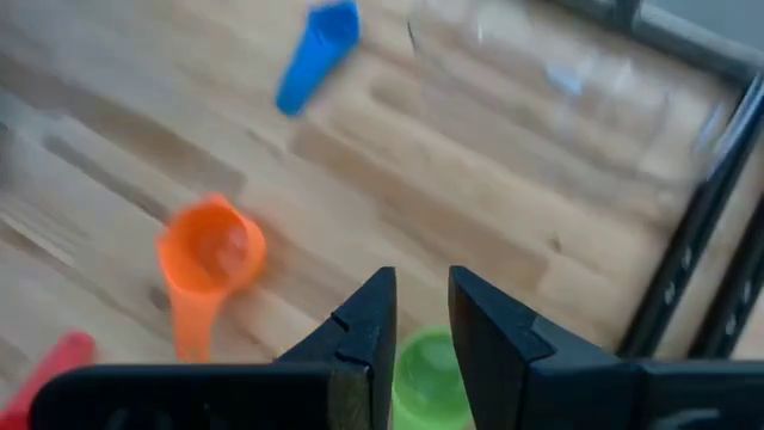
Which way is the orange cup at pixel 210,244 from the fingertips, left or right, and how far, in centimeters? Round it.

left 18

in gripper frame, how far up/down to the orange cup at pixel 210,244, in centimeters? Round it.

down 10

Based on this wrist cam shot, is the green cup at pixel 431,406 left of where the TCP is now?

no

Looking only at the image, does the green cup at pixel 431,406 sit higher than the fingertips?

no

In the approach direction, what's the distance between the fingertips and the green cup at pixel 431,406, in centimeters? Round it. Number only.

17

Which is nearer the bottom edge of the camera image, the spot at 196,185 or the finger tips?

the finger tips

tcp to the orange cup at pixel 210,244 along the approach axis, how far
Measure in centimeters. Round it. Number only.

24

